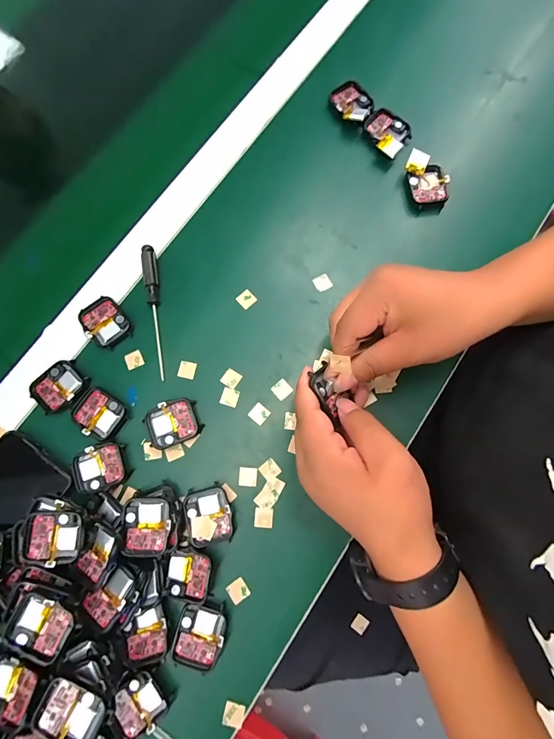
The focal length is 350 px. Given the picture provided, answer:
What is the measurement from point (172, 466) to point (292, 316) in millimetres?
176

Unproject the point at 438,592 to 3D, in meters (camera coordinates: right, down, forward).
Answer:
(0.105, 0.146, 0.227)

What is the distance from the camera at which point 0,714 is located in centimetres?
23.8

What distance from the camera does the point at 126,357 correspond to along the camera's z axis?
32.8 cm

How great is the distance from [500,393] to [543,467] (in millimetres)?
72

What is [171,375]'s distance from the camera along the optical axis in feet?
1.062

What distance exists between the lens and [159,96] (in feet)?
1.177

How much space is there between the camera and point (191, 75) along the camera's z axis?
1.221 feet

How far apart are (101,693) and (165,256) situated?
34.8 centimetres

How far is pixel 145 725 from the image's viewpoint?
260mm

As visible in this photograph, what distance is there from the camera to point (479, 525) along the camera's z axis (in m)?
0.259

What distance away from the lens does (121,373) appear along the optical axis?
32.4 cm

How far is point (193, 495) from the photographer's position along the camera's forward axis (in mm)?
295

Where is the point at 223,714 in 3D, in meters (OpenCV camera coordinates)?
(-0.041, 0.266, 0.269)

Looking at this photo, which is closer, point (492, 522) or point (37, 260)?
point (492, 522)

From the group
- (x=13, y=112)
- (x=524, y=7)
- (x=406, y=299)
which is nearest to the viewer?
(x=406, y=299)

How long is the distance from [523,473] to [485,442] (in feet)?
0.131

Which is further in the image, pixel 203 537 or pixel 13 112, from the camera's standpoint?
pixel 13 112

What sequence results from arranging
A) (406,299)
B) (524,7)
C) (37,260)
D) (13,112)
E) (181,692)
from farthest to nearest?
1. (13,112)
2. (524,7)
3. (37,260)
4. (181,692)
5. (406,299)

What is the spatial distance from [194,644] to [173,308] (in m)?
0.284

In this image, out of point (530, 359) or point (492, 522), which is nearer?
point (492, 522)

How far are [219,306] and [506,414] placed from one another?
26.5 cm

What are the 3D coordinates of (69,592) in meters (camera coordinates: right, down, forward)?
(-0.154, 0.165, 0.258)
